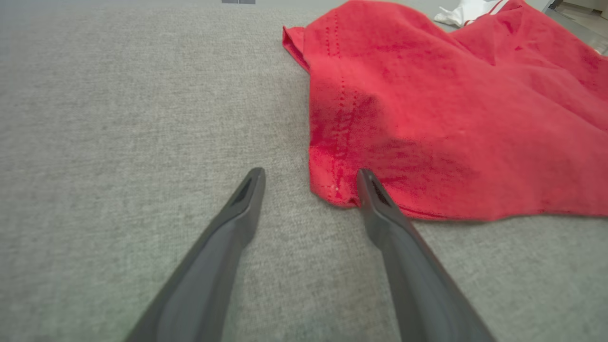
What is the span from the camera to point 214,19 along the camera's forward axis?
0.647 feet

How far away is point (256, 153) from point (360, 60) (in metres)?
0.069

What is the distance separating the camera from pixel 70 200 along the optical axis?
0.083 metres

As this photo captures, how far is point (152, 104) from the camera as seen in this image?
0.388 ft

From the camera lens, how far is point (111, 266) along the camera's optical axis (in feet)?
0.238

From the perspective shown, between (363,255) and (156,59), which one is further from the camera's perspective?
(156,59)

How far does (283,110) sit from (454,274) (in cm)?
10.9

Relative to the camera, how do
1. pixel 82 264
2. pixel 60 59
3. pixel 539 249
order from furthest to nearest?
pixel 60 59 → pixel 539 249 → pixel 82 264

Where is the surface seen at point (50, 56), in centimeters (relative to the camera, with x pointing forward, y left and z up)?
(13.5, 15.9, 6.6)

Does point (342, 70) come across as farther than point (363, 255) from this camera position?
Yes

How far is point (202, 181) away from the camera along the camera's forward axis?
96mm

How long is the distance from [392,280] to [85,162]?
0.413 feet

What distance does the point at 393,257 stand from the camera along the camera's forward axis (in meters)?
0.071

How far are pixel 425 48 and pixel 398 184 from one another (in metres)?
0.066

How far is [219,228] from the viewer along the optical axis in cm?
7.0

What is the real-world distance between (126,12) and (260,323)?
0.835 ft

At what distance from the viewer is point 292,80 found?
148 mm

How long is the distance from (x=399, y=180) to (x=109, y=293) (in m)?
0.114

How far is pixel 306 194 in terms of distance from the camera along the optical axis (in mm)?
99

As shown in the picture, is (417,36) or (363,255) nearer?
(363,255)

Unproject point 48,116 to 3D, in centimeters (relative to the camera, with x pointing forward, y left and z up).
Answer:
(10.5, 12.3, 2.2)

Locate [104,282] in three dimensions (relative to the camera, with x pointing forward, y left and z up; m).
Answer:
(0.070, 0.063, -0.038)

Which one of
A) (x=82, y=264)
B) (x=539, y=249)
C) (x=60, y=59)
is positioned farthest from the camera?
(x=60, y=59)
